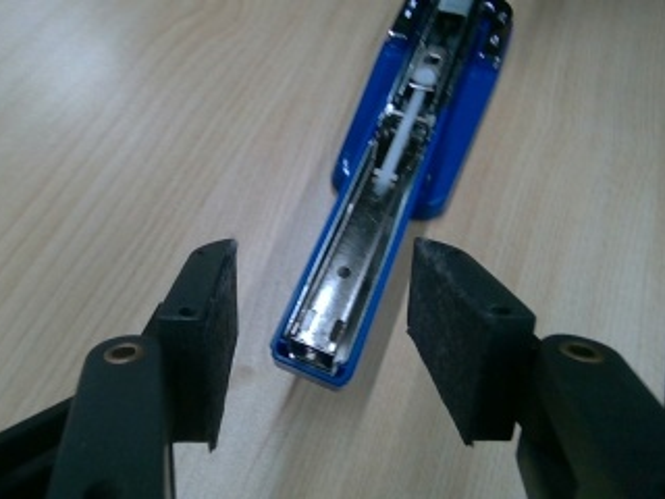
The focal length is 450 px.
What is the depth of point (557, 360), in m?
0.07
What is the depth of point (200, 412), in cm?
7.6
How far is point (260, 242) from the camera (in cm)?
18.9
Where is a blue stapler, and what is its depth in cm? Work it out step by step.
Position in the image: (441, 53)
Edge pixels: (337, 162), (443, 205)
Size in the image = sqrt((443 - 337)^2 + (205 - 162)^2) = 114 px
True size: about 4.6 cm
Distance = focal length * true size / size in the image = 450 * 4.6 / 114 = 18.2 cm
